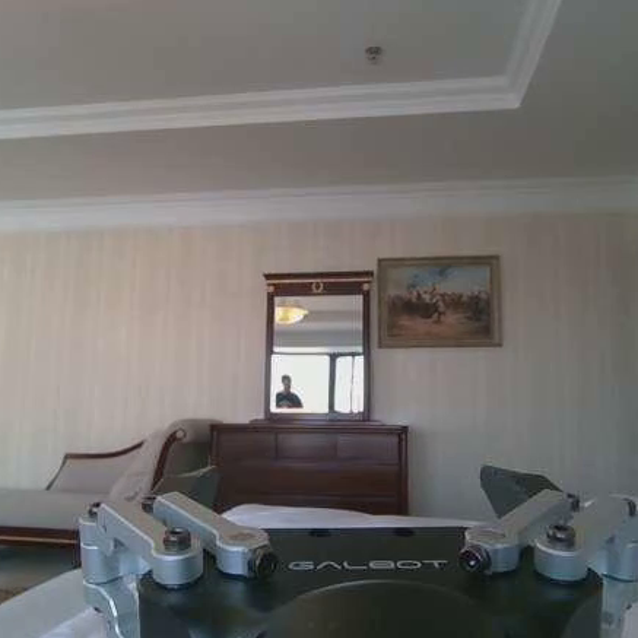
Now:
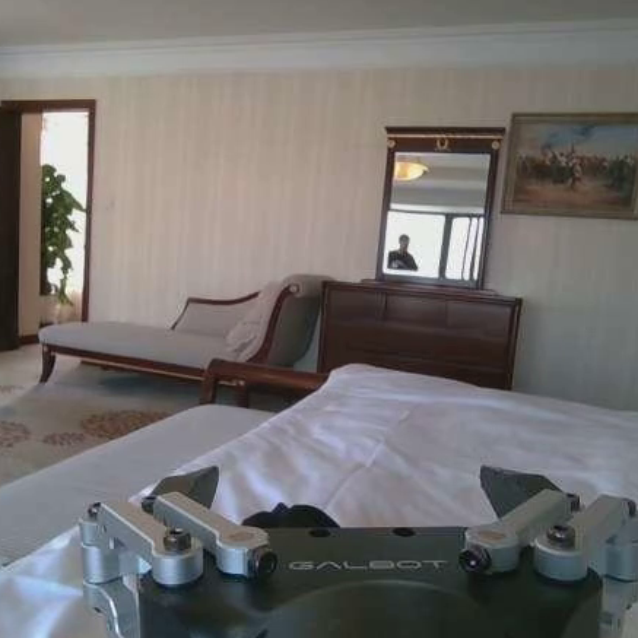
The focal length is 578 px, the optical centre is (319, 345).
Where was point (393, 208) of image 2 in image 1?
[276, 350]
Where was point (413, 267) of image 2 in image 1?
[299, 405]
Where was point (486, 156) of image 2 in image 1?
[359, 297]
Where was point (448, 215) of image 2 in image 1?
[331, 354]
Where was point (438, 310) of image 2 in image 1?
[329, 444]
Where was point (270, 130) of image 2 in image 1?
[152, 281]
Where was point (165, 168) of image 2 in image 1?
[42, 321]
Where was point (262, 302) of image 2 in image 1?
[147, 452]
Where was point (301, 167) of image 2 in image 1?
[184, 314]
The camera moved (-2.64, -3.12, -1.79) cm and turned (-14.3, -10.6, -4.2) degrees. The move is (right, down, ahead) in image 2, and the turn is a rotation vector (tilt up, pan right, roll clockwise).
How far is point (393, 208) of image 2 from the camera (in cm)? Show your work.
Match in image 1: (276, 350)
Lens distortion: small
With the camera's turn undone = (276, 350) rotated by (14.3, 10.6, 4.2) degrees = (389, 203)
Shift in y = 203 − 208 = -5 px, too small to triangulate
Depth by eye ≈ 374.4 cm
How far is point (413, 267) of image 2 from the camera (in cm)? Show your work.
Match in image 1: (299, 405)
Lens distortion: small
With the camera's turn undone = (299, 405) rotated by (14.3, 10.6, 4.2) degrees = (408, 262)
Shift in x = 408 − 413 = -5 px, too small to triangulate
Depth by eye ≈ 375.1 cm
